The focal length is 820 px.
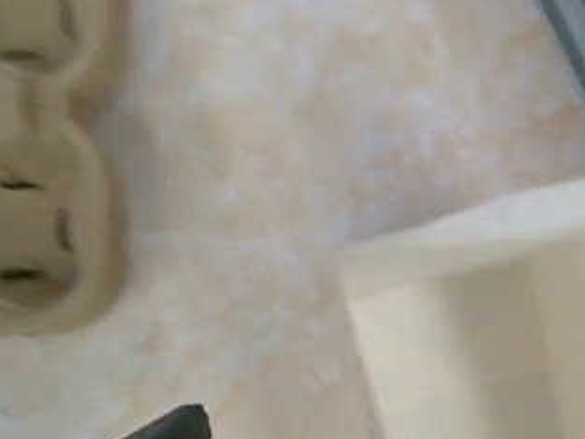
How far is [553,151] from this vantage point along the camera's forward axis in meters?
0.479

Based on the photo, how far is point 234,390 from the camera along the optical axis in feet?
1.534

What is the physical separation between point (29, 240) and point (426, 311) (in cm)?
21.4

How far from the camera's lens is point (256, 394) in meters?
0.466

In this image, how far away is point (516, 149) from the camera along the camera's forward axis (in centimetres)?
48.0

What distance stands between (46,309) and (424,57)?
25.3 centimetres

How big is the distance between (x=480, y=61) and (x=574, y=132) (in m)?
0.071

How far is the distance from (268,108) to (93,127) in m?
0.098

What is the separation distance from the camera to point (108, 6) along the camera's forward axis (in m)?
0.419

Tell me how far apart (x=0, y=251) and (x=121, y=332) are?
75 millimetres

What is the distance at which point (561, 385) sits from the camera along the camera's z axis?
45.7 centimetres

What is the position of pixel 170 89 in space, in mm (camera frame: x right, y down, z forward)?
(-67, -73, 496)

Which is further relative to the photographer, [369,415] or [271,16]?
[271,16]

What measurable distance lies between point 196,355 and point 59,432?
84 mm

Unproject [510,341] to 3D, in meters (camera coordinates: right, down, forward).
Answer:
(0.128, 0.071, 0.463)

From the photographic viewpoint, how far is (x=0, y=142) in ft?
1.362

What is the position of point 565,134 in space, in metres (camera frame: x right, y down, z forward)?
(0.165, -0.052, 0.480)

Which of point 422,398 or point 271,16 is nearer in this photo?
point 422,398

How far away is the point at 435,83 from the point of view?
489 millimetres

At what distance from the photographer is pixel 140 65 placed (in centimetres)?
49.9

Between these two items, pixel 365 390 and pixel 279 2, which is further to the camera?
pixel 279 2
